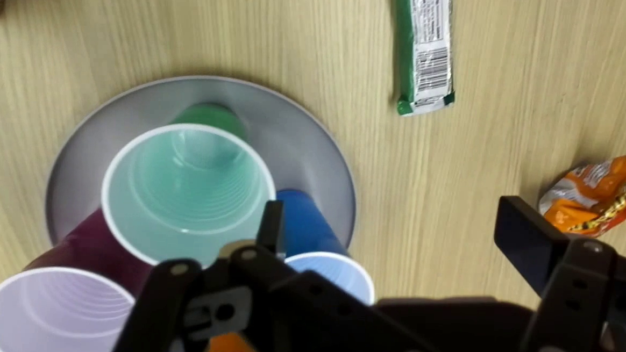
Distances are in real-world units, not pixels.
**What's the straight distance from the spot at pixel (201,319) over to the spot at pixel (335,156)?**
The spot at pixel (335,156) lies at a distance from the spot at pixel (201,319) of about 259 mm.

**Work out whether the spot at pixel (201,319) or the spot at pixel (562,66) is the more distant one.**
Looking at the spot at pixel (201,319) and the spot at pixel (562,66), the one further back is the spot at pixel (562,66).

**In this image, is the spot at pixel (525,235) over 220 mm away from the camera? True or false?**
False.

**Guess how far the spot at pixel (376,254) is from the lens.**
The distance between the lens and the spot at pixel (376,254) is 416 mm.

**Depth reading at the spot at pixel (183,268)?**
Looking through the camera, the spot at pixel (183,268) is about 108 mm away.

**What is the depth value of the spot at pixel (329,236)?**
Measured from the camera, the spot at pixel (329,236) is 276 mm away.

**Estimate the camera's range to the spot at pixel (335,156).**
Measured from the camera, the spot at pixel (335,156) is 357 mm away.

